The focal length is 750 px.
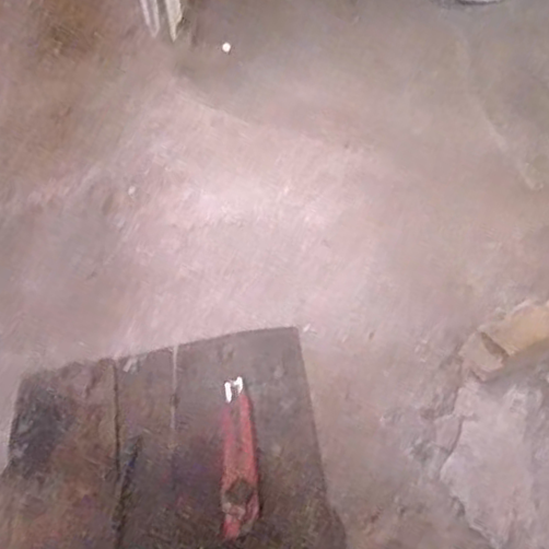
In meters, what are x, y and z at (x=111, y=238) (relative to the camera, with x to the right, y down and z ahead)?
(-0.325, -0.071, 1.510)

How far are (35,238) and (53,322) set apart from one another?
218mm

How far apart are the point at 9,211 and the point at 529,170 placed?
1.09 m

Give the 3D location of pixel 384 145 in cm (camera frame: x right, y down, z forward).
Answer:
(24.6, -28.7, 166.8)

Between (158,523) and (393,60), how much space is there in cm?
149.6

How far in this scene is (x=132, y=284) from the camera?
1436mm

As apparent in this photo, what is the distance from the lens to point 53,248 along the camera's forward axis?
1.48 m

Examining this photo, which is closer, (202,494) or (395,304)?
(202,494)

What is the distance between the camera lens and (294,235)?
1.50 m

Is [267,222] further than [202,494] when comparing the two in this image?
Yes

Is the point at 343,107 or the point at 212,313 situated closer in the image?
the point at 212,313

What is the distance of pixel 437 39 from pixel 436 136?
37.6 centimetres

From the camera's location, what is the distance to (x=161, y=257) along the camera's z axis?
4.852 ft

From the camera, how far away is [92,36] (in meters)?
1.99

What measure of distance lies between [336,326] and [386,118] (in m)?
0.60

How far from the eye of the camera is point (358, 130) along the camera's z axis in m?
1.70

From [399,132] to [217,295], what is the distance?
0.60 metres

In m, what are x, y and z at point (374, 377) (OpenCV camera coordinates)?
(0.174, 0.180, 1.300)

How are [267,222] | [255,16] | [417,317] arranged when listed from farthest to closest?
[255,16] > [267,222] > [417,317]

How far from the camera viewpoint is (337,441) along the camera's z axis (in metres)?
1.25

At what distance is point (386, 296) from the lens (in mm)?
1385

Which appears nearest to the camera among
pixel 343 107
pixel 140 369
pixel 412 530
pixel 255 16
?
pixel 140 369

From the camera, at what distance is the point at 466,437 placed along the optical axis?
3.859 ft
